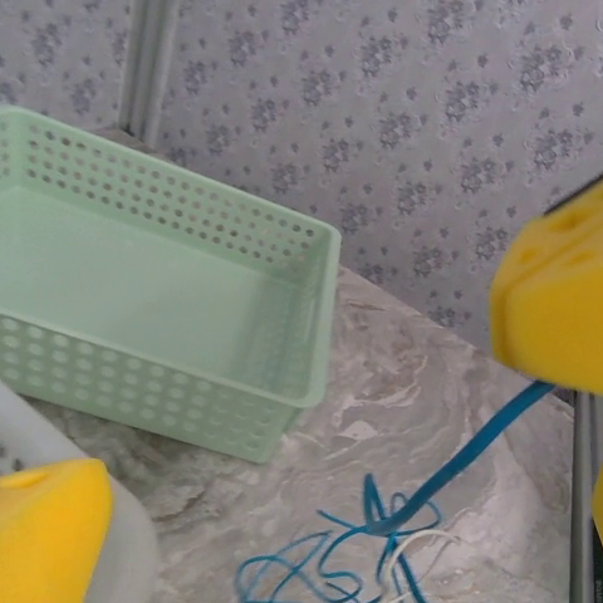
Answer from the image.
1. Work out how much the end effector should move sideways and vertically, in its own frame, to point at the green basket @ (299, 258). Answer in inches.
left 2.1 inches, down 4.4 inches
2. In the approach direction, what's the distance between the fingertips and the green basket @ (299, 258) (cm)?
42.6 centimetres
